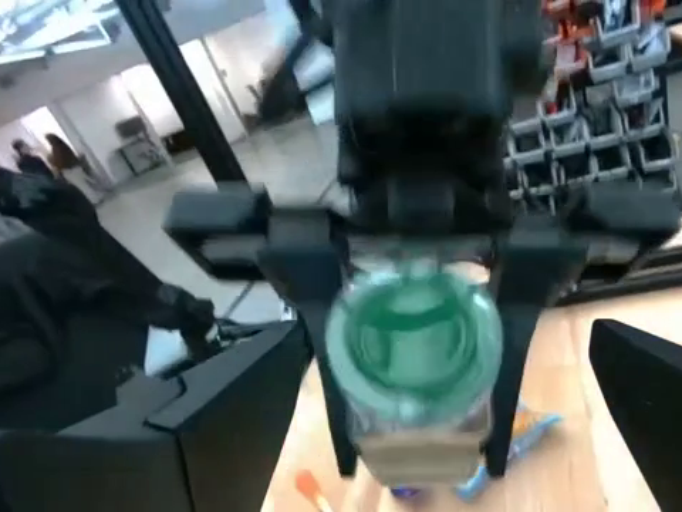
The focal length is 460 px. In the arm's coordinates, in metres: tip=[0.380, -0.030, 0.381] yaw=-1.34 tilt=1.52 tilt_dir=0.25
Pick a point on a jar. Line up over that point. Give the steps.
Jar: pixel (411, 354)
Spot straight below the gripper: (455, 363)
Error right in the image ≈ -0.010 m
Error up in the image ≈ 0.004 m
Image right, in the arm's axes = (cos(yaw), sin(yaw)) = (cos(-1.34), sin(-1.34)) = (0.229, -0.973)
Image up, in the arm's axes = (-sin(yaw), cos(yaw)) = (0.973, 0.229)
Move = error right * image right + error up * image up = -0.010 * (0.229, -0.973) + 0.004 * (0.973, 0.229) = (0.002, 0.011) m
Target = tip + move = (0.380, -0.030) + (0.002, 0.011) = (0.382, -0.019) m
Length of the move = sqrt(0.002^2 + 0.011^2) = 0.011 m
Lined up before the move (within 0.02 m)? 0.011 < 0.02, so yes
